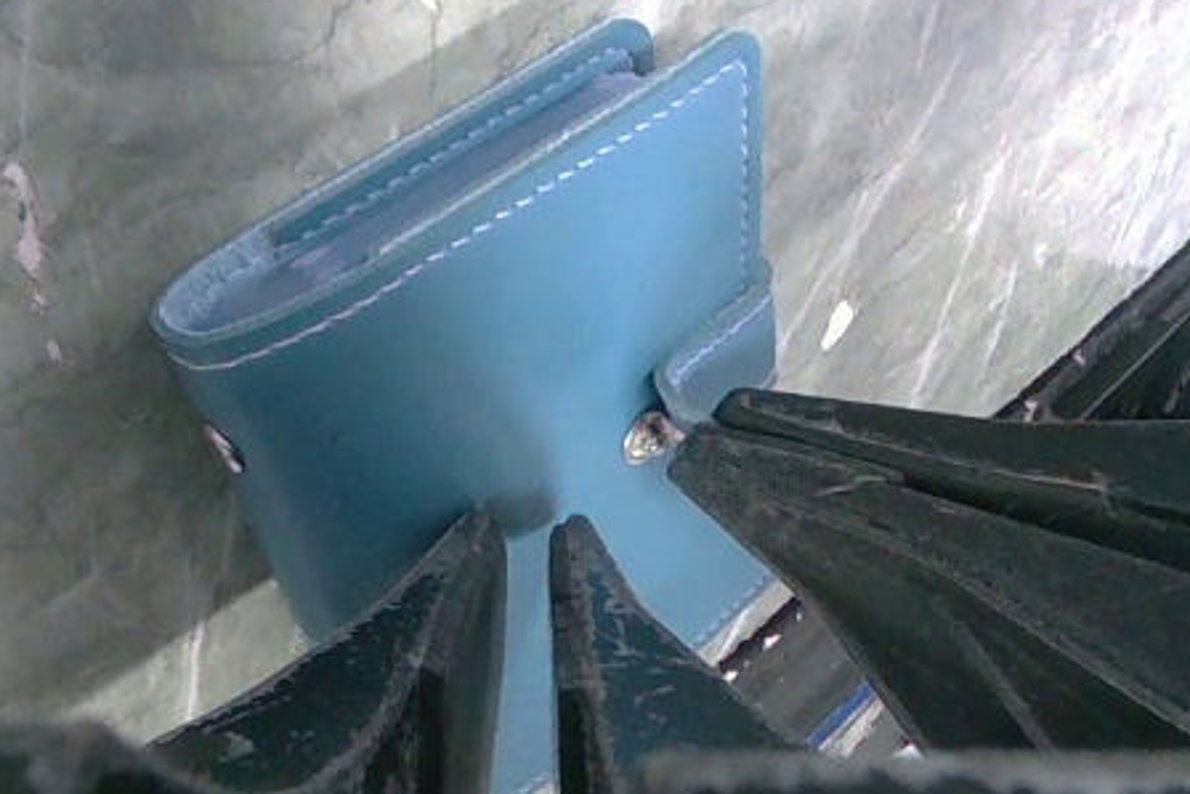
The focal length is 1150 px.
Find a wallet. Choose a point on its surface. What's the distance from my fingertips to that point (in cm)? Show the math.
Where the fingertips would meet: pixel (521, 529), depth ≈ 14.9 cm
Wallet: pixel (458, 341), depth ≈ 12.7 cm
Ahead = object depth − fingertip depth = 12.7 − 14.9 = -2.2 cm
Right of the fingertips ≈ -0.6 cm
Down from the fingertips ≈ -2.3 cm
Total distance = √(ahead² + right² + down²) = √((-2.2)² + (-0.6)² + (-2.3)²) = 3.2 cm
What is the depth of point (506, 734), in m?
0.169
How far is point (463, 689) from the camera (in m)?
0.114
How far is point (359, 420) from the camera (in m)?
0.124
